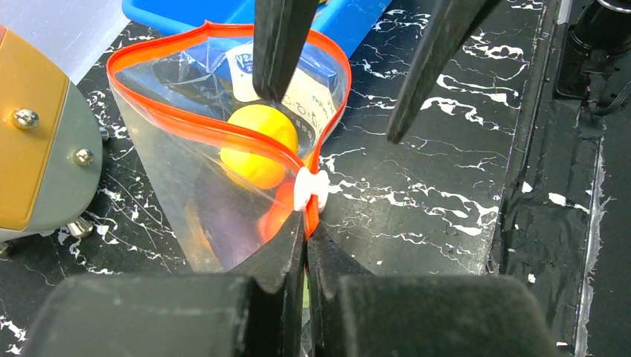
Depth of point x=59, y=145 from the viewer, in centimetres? 38.1 cm, roughly.
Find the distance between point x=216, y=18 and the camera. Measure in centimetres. Maybe 53.7 cm.
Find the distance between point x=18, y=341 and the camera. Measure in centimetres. Point x=18, y=341 sits about 2.9 cm away.
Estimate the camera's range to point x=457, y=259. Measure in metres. Roughly 0.318 m from the viewpoint.
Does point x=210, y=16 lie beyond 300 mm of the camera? yes
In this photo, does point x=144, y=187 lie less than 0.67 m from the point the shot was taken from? yes
